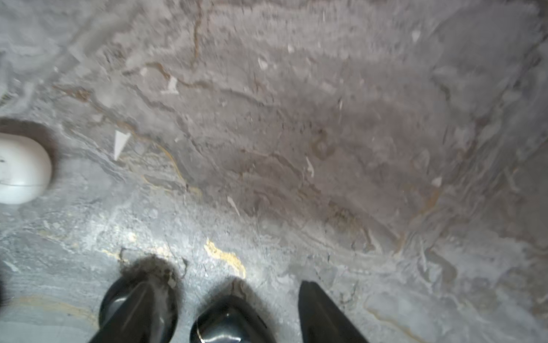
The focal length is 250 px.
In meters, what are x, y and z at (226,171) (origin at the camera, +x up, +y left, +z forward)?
(0.000, 0.033, 0.159)

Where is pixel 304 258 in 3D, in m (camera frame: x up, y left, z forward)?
(-0.053, -0.018, 0.173)

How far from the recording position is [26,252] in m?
0.146

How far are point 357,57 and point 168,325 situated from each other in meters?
0.198

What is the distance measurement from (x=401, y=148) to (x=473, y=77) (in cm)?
5.9

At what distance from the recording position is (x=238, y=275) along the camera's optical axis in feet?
0.552

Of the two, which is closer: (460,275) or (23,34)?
(23,34)

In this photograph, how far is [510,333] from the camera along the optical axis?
199 mm

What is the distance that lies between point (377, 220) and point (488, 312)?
0.092 m

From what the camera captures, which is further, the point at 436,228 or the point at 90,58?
the point at 436,228

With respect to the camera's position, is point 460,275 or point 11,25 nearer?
point 11,25

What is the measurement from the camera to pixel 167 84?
14.7 centimetres

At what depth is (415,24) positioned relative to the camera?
0.546ft

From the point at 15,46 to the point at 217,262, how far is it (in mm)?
189

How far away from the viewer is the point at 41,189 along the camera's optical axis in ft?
0.434

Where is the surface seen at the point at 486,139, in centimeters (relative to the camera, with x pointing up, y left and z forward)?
(2.0, -13.1, 18.2)

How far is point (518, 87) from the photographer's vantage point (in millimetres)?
181

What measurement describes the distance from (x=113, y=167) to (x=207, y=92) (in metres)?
0.077

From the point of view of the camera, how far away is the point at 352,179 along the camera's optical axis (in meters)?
0.172

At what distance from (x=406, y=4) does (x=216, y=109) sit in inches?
5.20

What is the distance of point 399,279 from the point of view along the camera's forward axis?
7.25 inches
